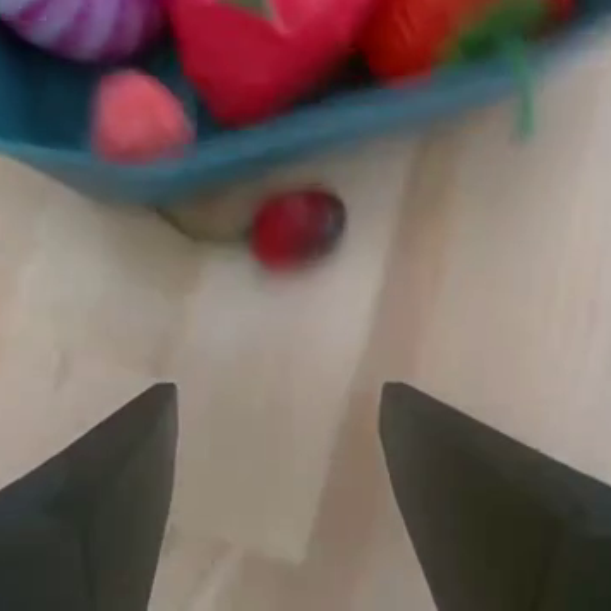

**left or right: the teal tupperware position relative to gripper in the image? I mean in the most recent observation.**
left

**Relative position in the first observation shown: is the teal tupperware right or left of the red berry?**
left

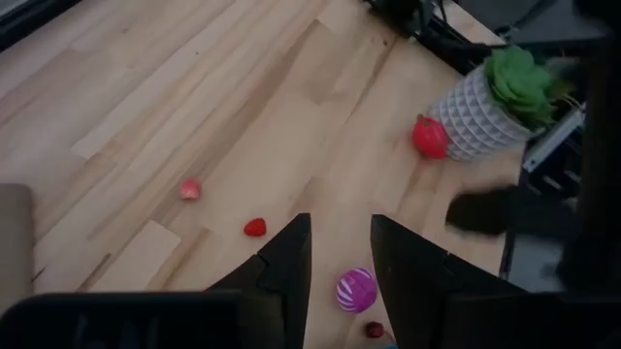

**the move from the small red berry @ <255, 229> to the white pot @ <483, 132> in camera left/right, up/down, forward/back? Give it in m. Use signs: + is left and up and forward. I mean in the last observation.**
-0.323, 0.130, 0.083

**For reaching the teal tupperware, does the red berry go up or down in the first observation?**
up

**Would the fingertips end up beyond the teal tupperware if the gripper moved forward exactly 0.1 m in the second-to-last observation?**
Yes.

